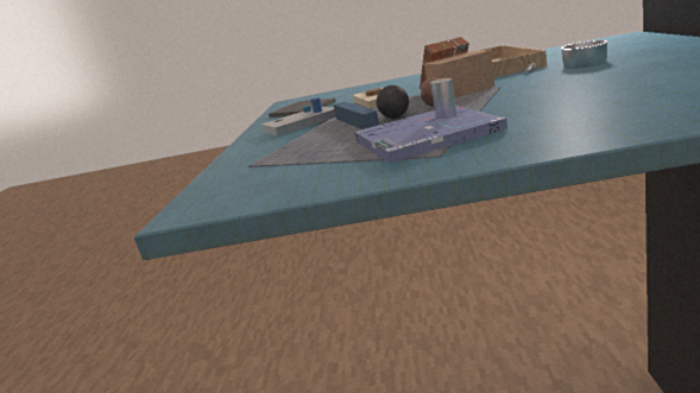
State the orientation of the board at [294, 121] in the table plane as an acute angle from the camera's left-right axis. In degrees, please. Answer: 32 deg.
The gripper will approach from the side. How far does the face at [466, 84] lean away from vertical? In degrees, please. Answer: 0 deg.
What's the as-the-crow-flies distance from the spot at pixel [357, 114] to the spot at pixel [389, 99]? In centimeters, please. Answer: 5 cm.
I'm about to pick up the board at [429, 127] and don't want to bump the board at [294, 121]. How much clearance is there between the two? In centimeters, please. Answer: 18 cm.
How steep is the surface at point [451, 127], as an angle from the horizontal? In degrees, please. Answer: 2 deg.
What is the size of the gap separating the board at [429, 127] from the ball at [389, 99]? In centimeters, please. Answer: 5 cm.
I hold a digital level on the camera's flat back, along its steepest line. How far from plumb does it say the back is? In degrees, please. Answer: 20 deg.
